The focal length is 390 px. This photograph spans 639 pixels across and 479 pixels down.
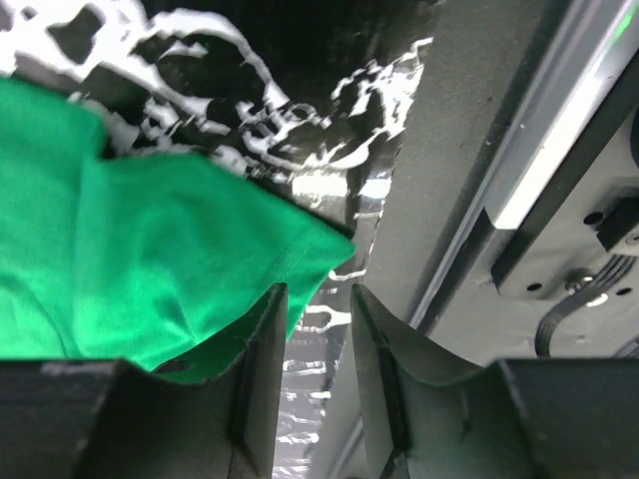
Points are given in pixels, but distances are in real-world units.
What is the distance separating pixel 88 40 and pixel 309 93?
2.27 inches

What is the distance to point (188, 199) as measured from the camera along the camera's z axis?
13.6 cm

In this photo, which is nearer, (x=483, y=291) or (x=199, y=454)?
(x=199, y=454)

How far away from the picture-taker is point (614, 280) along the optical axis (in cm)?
15.6

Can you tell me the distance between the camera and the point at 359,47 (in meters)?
0.100

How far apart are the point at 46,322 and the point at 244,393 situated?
0.524ft

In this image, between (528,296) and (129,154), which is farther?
(528,296)

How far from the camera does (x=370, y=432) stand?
0.336 ft

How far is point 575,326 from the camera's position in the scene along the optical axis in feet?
0.626

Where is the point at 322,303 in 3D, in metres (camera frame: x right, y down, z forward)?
(0.000, 0.029, 0.189)

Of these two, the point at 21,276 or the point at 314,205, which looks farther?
the point at 21,276

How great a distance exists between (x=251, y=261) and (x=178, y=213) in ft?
0.108

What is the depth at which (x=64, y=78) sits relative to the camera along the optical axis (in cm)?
10.5

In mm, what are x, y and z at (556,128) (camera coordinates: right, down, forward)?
(71, -35, 118)

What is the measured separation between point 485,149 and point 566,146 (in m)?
0.029

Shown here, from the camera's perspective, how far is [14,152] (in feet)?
0.397

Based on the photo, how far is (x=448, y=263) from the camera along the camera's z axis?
0.614ft
